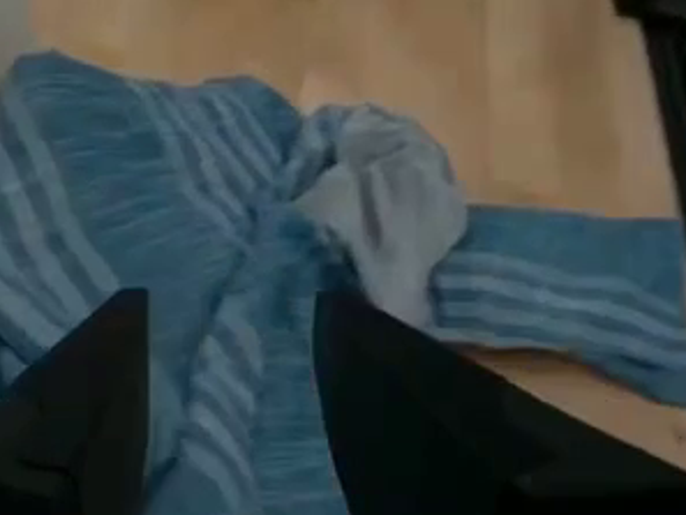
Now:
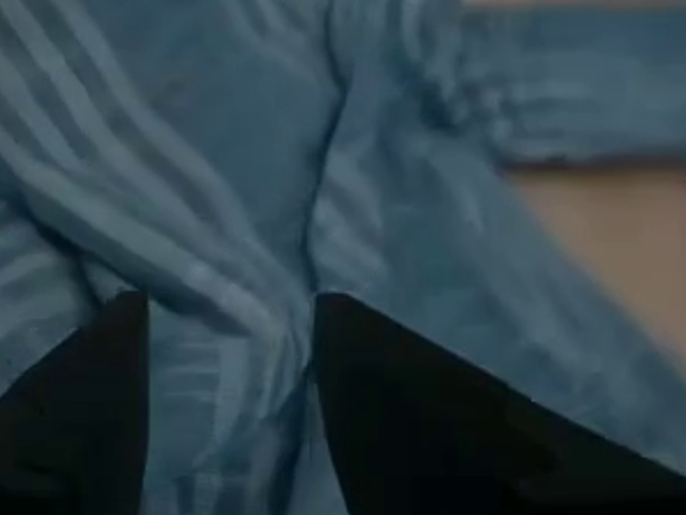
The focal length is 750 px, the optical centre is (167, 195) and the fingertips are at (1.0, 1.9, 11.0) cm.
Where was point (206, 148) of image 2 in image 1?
[123, 275]
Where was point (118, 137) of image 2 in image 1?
[52, 254]
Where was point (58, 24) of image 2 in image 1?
[23, 156]
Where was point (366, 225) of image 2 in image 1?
[244, 364]
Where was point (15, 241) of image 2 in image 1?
out of view
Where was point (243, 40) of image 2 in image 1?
[181, 194]
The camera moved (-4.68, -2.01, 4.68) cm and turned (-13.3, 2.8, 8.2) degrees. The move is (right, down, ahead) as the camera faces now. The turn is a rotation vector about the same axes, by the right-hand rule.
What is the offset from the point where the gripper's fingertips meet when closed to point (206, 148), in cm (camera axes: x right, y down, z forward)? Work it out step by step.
Match in image 1: (123, 275)
Lens distortion: small
Corrected for the turn = (123, 275) rotated by (13.3, -2.8, -8.2) degrees = (85, 109)
Parallax in x = 85 - 206 = -121 px
Pixels from centre = 85 - 167 = -82 px
Depth = (focal length × move right - pixels from centre × move ahead) / parallax = (750 × (-4.68) - (-82) × 4.68) / (-121) = (-3510 - (-383.76)) / (-121) = -3126.24 / (-121) = 25.8 cm
Right of the camera = (x - centre x) × depth / focal length = (206 - 167) × 25.8 / 750 = 1.3 cm
Down from the camera = (y - centre y) × depth / focal length = (148 - 195) × 25.8 / 750 = -1.6 cm
Offset = (right, down, depth) - fingertips = (1.3, -1.6, 25.8) - (1.0, 1.9, 11.0) = (0.3, -3.5, 14.8) cm
Between the fingers? no
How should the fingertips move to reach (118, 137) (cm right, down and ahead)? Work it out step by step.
Match in image 1: (52, 254)
Lens distortion: small
Corrected for the turn = (52, 254) rotated by (13.3, -2.8, -8.2) degrees = (10, 98)
Parallax in x = 10 - 118 = -108 px
Pixels from centre = 10 - 167 = -157 px
Depth = (focal length × move right - pixels from centre × move ahead) / parallax = (750 × (-4.68) - (-157) × 4.68) / (-108) = (-3510 - (-734.76)) / (-108) = -2775.24 / (-108) = 25.7 cm
Right of the camera = (x - centre x) × depth / focal length = (118 - 167) × 25.7 / 750 = -1.7 cm
Down from the camera = (y - centre y) × depth / focal length = (137 - 195) × 25.7 / 750 = -2.0 cm
Offset = (right, down, depth) - fingertips = (-1.7, -2.0, 25.7) - (1.0, 1.9, 11.0) = (-2.7, -3.9, 14.7) cm
Between the fingers? no
